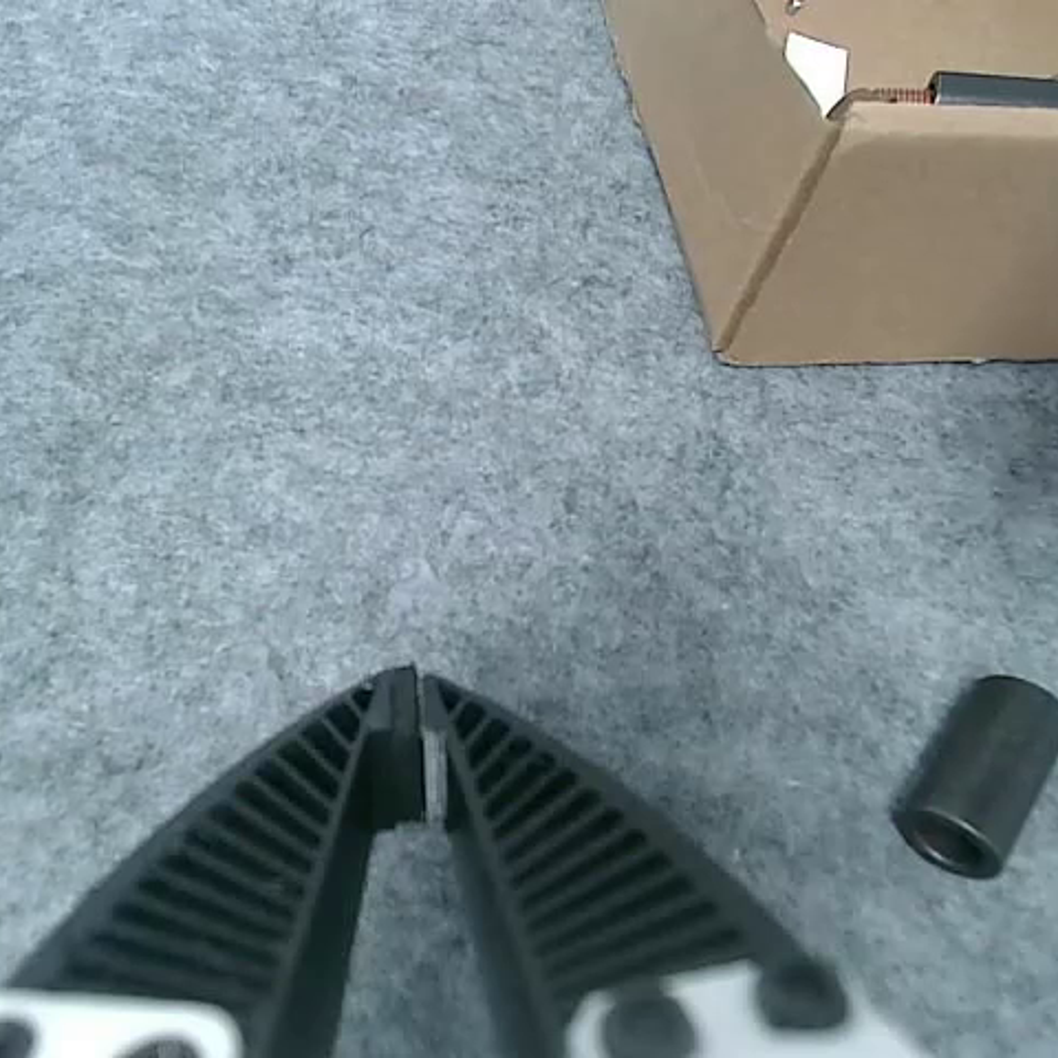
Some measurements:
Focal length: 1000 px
In this picture, how far from the camera is the box? Report lengths in cm. Roughly is fine. Answer in a sentence.
Answer:
Seen from the camera, the box lies at a depth of 17 centimetres.
I want to know how far the sleeve is from the camera. Report lengths in cm. Roughly is fine. Answer in a sentence.
Answer:
The distance between the camera and the sleeve comes out to 16 centimetres.
Whats the length of the sleeve
Report lengths in cm. Roughly is fine. Answer in a sentence.
Answer:
The span of the sleeve along its longest direction is 3 centimetres.
I need the actual distance from the box at x=924, y=210 to the sleeve at x=979, y=776, not the on-screen one. Report lengths in cm. Roughly is fine. Answer in a sentence.
Answer:
Between the box and the sleeve, the distance is 9 centimetres.
